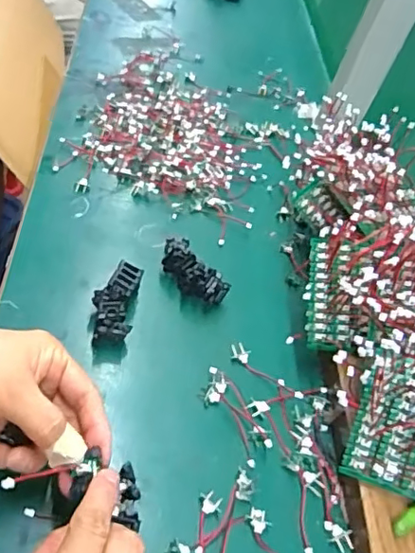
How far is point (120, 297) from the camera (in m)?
0.414
